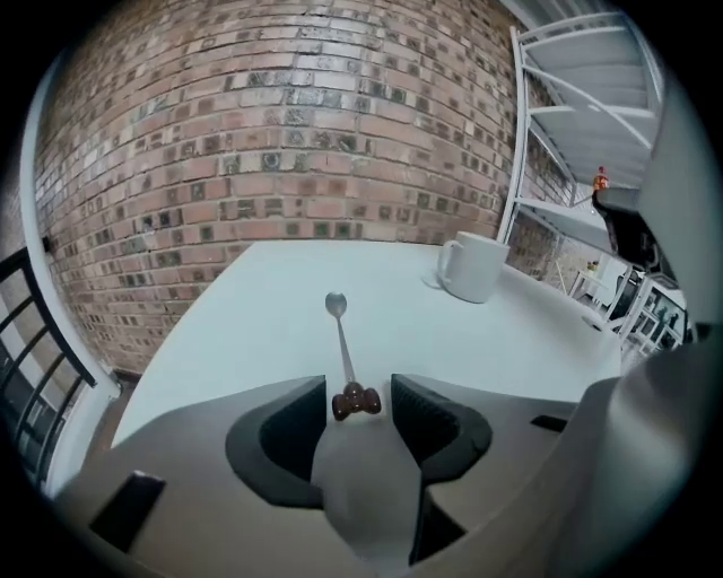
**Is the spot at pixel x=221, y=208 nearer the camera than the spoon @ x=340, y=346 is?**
No

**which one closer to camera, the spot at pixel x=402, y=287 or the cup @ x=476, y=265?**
cup @ x=476, y=265

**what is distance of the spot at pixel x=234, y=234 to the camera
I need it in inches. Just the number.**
15.8

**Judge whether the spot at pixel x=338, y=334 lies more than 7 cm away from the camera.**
Yes

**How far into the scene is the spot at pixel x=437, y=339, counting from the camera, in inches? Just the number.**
6.5

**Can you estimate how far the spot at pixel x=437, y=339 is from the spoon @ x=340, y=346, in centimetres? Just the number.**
9.9

